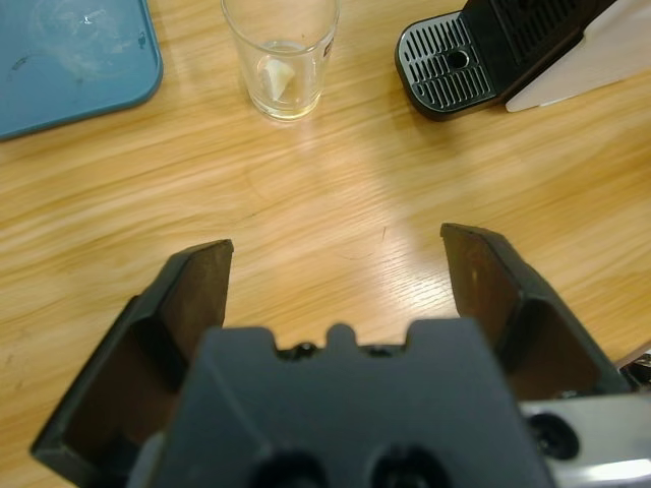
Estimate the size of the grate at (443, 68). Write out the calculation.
Real span ≈ 8.1 cm
Opposite edges: (423, 21), (460, 107)
Apparent span = sqrt((460 - 423)^2 + (107 - 21)^2) = 94 px
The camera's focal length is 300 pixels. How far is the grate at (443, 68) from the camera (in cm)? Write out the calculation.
Depth = focal length * real span / apparent span = 300 * 8.1 / 94 = 25.9 cm
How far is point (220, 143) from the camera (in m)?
0.255
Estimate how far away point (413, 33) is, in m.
0.256
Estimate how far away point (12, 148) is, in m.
0.233
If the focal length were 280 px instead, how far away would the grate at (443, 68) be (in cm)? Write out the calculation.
Depth = focal length * real span / apparent span = 280 * 8.1 / 94 = 24.1 cm
